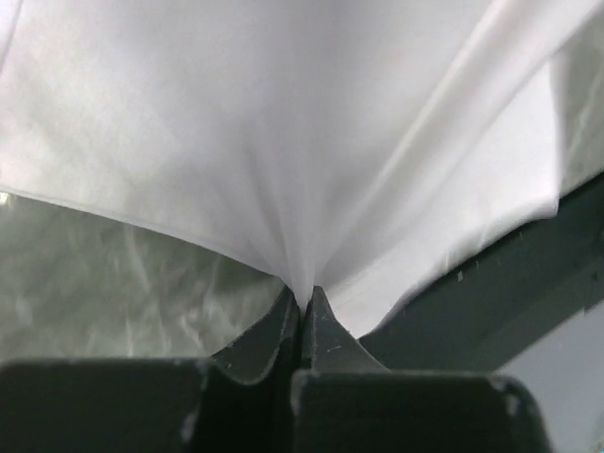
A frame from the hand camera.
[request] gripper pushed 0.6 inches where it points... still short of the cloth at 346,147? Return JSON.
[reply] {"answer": true}
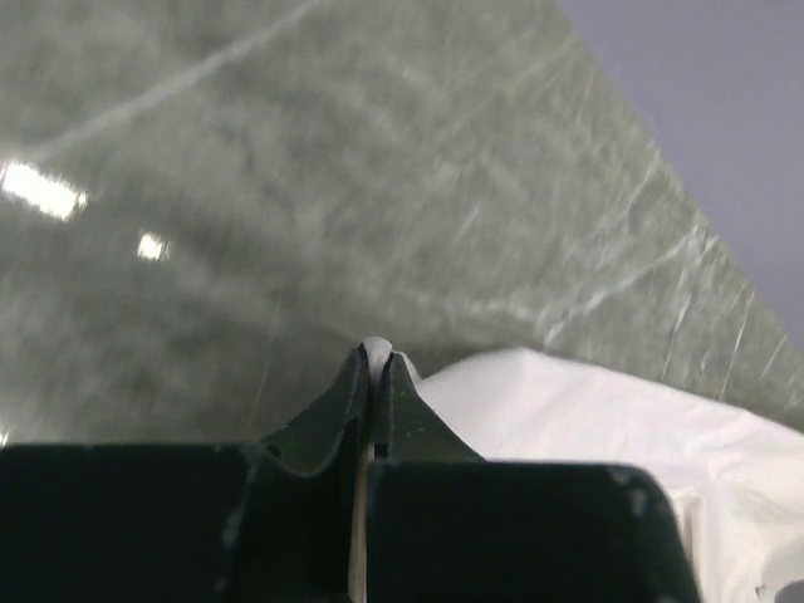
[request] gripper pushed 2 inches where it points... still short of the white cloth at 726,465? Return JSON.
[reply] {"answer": true}
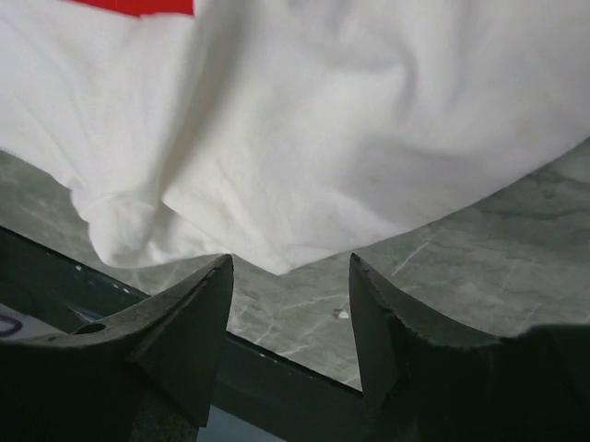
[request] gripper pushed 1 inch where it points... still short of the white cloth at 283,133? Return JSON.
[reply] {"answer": true}
